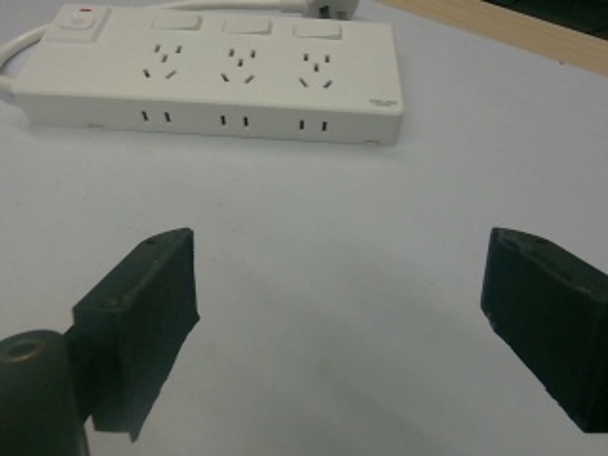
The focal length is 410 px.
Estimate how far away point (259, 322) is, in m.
0.179
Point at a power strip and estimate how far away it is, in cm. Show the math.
Pixel: (132, 69)
Opposite edges: (27, 62), (400, 84)
Span in the image = sqrt((400 - 27)^2 + (84 - 62)^2) = 374 px
Actual span ≈ 21.1 cm
Depth = focal length * actual span / span in the image = 410 * 21.1 / 374 = 23.1 cm
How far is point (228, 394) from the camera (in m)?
0.163
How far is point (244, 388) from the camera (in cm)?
16.4
